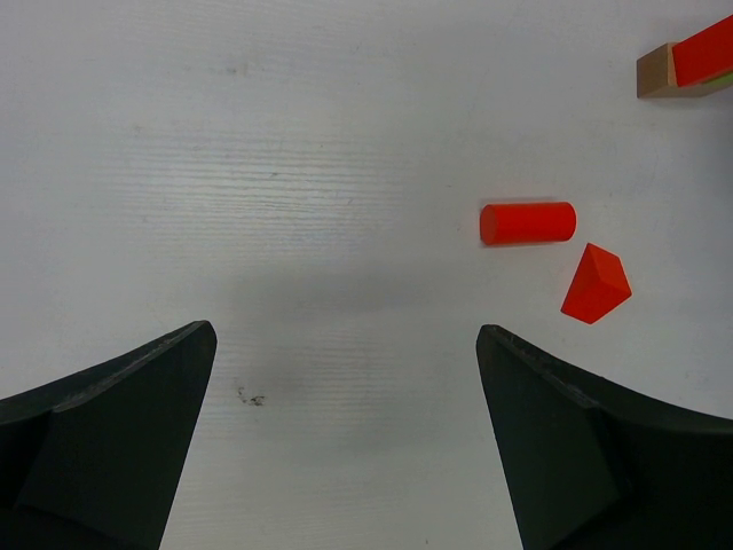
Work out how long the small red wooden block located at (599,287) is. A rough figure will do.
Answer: about 5 cm
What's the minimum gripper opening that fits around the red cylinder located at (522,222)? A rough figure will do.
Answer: about 2 cm
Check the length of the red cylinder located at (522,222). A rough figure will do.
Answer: about 5 cm
